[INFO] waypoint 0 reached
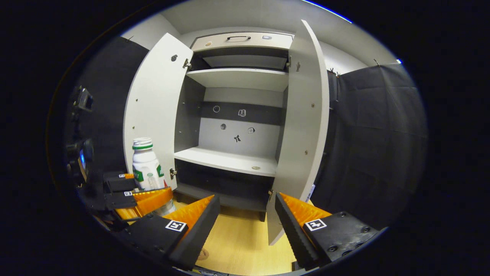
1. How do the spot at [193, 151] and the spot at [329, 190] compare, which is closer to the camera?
the spot at [193, 151]
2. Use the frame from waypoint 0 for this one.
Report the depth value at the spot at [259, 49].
41.3cm
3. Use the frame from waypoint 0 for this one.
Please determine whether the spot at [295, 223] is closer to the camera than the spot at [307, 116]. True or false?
true
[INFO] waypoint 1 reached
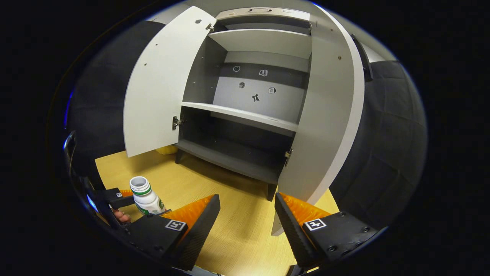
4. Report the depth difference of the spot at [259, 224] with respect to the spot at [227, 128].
-35.3cm
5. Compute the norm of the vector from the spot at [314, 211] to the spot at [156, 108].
49.7cm
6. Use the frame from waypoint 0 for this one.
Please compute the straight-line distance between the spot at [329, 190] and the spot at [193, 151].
113.9cm
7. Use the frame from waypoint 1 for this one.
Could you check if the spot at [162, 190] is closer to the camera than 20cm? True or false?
false
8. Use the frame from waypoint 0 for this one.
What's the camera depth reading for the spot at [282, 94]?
64.4cm
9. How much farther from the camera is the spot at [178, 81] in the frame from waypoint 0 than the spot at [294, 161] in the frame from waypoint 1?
12.8cm
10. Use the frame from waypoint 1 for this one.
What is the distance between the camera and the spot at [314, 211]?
8.4cm
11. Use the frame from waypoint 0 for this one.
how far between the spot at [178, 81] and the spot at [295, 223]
61.2cm
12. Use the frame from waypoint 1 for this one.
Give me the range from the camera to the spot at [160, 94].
32.1cm
